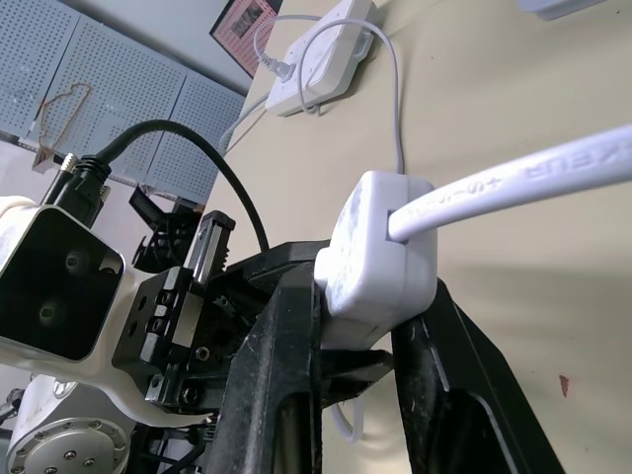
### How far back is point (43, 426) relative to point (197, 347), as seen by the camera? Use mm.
49

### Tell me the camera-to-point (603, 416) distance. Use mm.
131

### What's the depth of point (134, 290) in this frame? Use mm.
152

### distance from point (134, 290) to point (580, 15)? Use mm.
247

